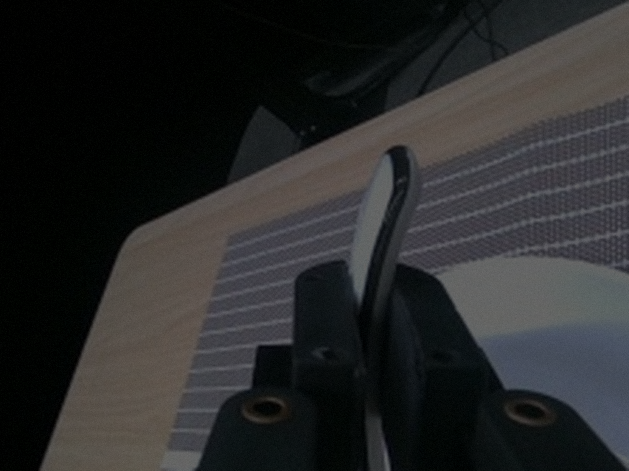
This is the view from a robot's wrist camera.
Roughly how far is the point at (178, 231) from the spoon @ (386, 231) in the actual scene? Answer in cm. around 42.4 centimeters
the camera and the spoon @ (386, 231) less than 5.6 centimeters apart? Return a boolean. false
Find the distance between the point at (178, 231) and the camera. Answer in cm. around 49.8 centimeters
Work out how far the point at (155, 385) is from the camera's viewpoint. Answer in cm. around 40.7 centimeters
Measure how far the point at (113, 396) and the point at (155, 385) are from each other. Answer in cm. around 5.8 centimeters
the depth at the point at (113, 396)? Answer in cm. around 44.4 centimeters
